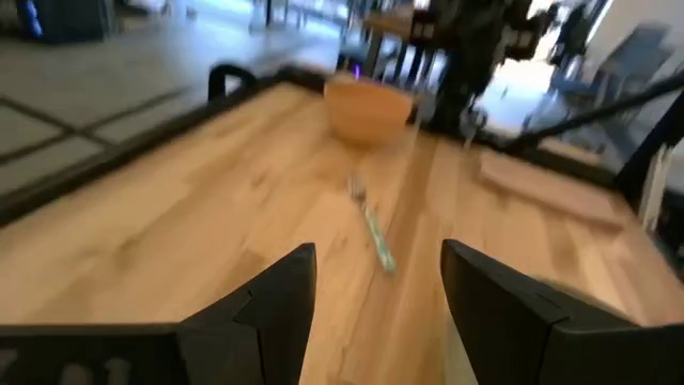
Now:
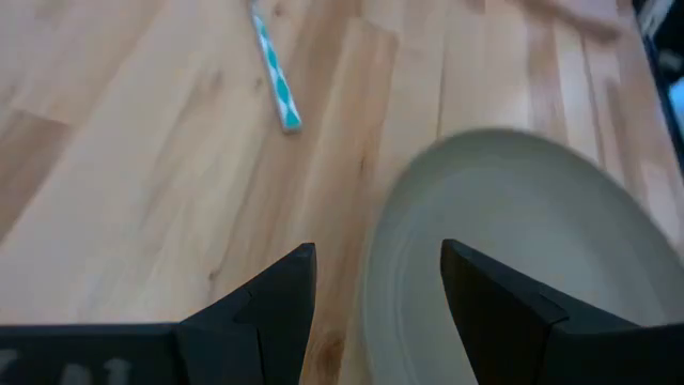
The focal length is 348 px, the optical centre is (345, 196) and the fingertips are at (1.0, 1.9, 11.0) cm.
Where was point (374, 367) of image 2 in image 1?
out of view
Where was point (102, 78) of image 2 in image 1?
[285, 236]
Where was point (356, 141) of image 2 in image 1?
[429, 280]
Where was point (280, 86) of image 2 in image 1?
[381, 246]
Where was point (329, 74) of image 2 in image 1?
[410, 242]
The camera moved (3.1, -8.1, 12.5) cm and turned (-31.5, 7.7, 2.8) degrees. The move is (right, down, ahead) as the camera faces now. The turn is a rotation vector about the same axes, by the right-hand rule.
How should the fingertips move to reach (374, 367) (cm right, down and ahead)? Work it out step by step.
In image 1: out of view, so can't triangulate
Depth by eye ≈ 18.9 cm
Right of the camera = (x - centre x) · depth / focal length = (374 - 345) · 18.9 / 348 = 1.6 cm
Down from the camera = (y - centre y) · depth / focal length = (367 - 196) · 18.9 / 348 = 9.3 cm
Offset = (right, down, depth) - fingertips = (1.6, 9.3, 18.9) - (1.0, 1.9, 11.0) = (0.6, 7.4, 7.9) cm
Between the fingers? no
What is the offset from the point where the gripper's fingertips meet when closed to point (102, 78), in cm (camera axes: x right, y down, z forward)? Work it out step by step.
In image 1: (285, 236)
Lens distortion: small
Without the rotation = (285, 236) rotated by (31.5, -7.7, -2.8) degrees = (223, 37)
Shift in x = 223 - 102 = 121 px
Pixels from centre = 223 - 345 = -122 px
Depth = (focal length · move right - pixels from centre · move ahead) / shift = (348 · 3.1 - (-122) · 12.5) / 121 = (1078.8 - (-1525)) / 121 = 2603.8 / 121 = 21.5 cm
Right of the camera ≈ -15.3 cm
Down from the camera ≈ -7.4 cm
Offset = (right, down, depth) - fingertips = (-15.3, -7.4, 21.5) - (1.0, 1.9, 11.0) = (-16.3, -9.3, 10.5) cm
Between the fingers? no
